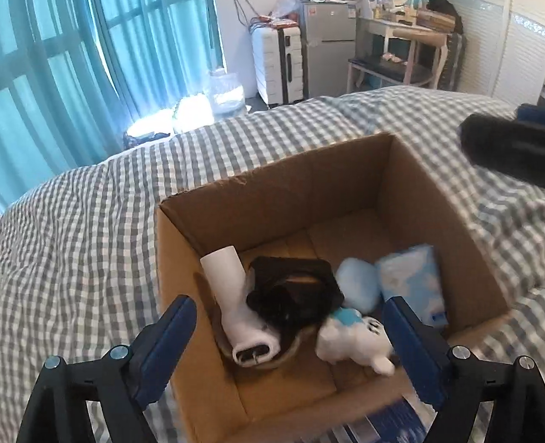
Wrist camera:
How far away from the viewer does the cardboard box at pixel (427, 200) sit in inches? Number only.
7.5
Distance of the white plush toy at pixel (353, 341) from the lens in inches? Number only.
7.2
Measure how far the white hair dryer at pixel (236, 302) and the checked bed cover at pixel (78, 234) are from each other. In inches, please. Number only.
11.7
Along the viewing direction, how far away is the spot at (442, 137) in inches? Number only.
11.5
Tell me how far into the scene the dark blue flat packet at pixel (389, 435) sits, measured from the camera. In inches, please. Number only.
4.9
